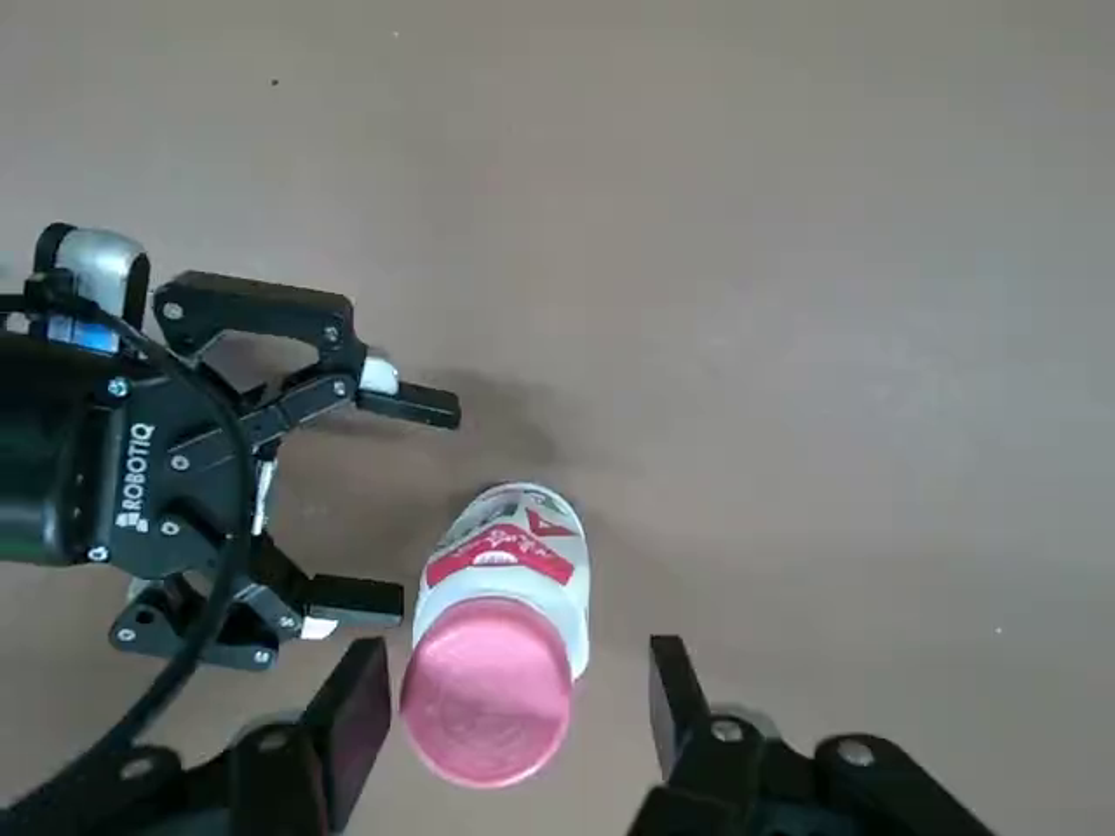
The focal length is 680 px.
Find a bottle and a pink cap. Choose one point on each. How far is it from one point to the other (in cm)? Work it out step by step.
Bottle: at (500, 610), depth ≈ 14.5 cm
Pink cap: at (485, 701), depth ≈ 14.2 cm
Offset in the image plane ≈ 1.9 cm
Depth offset = 14.5 − 14.2 = 0.3 cm
Straight-line distance = √(offset in the image plane² + depth offset²) = √(1.9² + 0.3²) = 1.9 cm
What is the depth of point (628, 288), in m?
0.355
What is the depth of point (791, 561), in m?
0.357
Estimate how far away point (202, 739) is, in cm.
35.1
